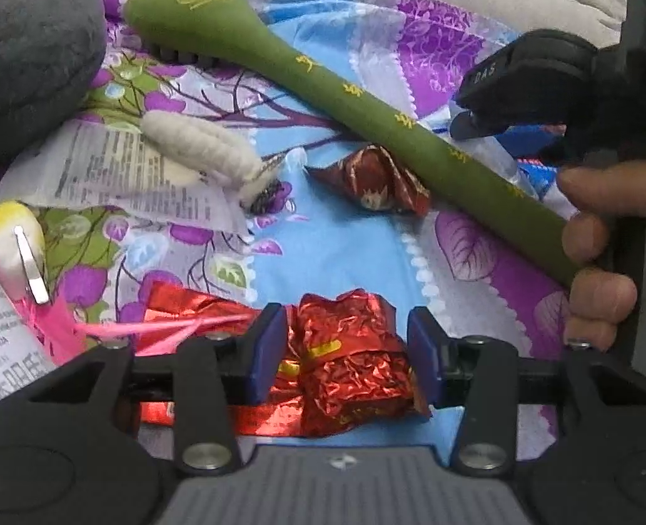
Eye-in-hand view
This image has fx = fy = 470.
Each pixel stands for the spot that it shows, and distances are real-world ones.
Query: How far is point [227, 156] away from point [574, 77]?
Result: 165 millimeters.
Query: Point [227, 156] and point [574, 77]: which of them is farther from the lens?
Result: Point [227, 156].
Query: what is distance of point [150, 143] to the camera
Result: 225 millimeters.
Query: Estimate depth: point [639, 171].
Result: 145 millimeters.
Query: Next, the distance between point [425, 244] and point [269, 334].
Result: 141 millimeters.
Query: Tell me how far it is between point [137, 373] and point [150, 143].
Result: 168 millimeters.
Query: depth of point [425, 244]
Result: 241 millimeters.
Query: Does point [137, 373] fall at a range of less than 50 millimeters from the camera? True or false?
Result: False.
